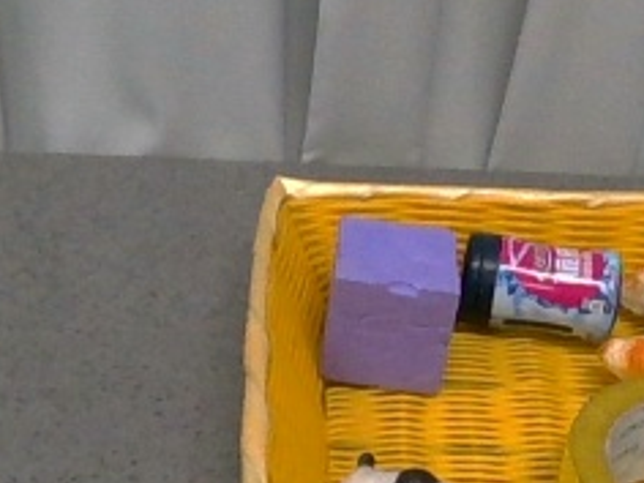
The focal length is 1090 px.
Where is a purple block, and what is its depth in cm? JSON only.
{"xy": [397, 279], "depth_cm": 49.9}
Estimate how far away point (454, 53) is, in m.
0.704
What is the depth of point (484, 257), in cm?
55.8
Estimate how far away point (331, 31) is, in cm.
67.3
